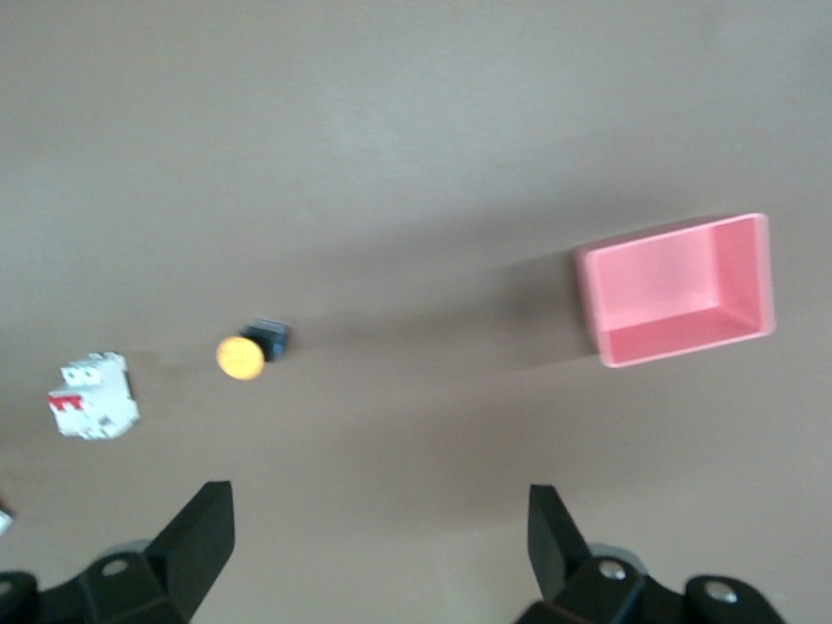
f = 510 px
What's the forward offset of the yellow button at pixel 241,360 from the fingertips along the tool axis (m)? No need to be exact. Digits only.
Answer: 0.28
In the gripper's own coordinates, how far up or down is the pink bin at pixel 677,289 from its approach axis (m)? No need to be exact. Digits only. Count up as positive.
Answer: 0.05
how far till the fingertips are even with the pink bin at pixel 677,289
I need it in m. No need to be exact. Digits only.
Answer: 0.34
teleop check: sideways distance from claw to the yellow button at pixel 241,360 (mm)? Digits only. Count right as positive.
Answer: -145
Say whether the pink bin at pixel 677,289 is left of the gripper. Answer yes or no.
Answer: no
